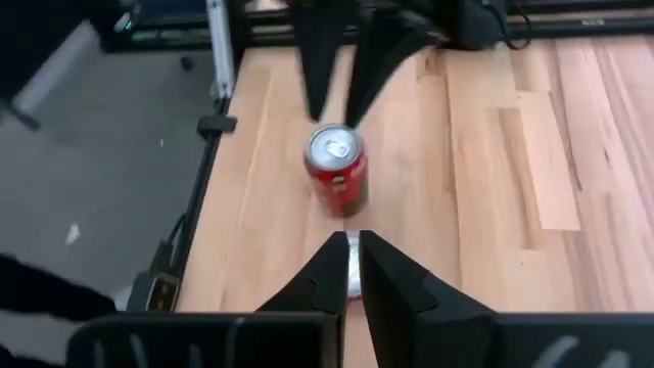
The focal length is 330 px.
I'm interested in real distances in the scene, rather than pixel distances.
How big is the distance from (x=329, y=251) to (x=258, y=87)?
1.621 feet

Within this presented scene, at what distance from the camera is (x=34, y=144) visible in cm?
168.4

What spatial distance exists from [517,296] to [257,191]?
13.23 inches

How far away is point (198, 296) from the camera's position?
40.0 cm

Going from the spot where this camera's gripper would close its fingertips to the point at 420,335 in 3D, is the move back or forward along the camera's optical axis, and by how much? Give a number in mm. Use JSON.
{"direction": "back", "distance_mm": 55}

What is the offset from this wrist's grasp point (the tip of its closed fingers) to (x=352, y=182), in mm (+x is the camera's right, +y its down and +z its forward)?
(18, -23, 225)

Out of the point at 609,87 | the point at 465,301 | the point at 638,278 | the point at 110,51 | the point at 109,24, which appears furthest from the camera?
the point at 110,51

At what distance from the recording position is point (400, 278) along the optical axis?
71 millimetres

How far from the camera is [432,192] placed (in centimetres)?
41.9

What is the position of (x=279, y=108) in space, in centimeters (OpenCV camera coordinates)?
(-6.8, -12.0, 51.0)

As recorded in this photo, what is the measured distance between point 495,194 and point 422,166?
94 millimetres

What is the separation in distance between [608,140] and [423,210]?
0.840ft

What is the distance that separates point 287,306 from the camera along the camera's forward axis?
0.198ft

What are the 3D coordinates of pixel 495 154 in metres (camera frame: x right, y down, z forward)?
(0.224, -0.041, 0.430)

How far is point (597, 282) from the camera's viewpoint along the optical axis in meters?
0.351

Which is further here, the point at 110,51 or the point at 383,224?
the point at 110,51

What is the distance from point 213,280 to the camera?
40.7cm

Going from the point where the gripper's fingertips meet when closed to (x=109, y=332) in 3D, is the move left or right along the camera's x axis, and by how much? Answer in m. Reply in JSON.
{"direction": "left", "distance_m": 0.034}

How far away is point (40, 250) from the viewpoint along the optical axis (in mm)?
1416

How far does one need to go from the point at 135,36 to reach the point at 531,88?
674 mm

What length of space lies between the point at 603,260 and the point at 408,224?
21.2 centimetres

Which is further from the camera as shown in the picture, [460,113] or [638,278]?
[460,113]

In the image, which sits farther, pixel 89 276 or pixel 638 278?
pixel 89 276

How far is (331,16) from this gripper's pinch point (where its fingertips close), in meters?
0.132

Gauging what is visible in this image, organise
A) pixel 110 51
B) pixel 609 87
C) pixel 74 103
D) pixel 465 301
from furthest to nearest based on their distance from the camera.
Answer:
pixel 74 103
pixel 110 51
pixel 609 87
pixel 465 301

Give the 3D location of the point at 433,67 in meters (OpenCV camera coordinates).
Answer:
(0.169, -0.182, 0.506)

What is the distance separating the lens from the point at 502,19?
0.487 metres
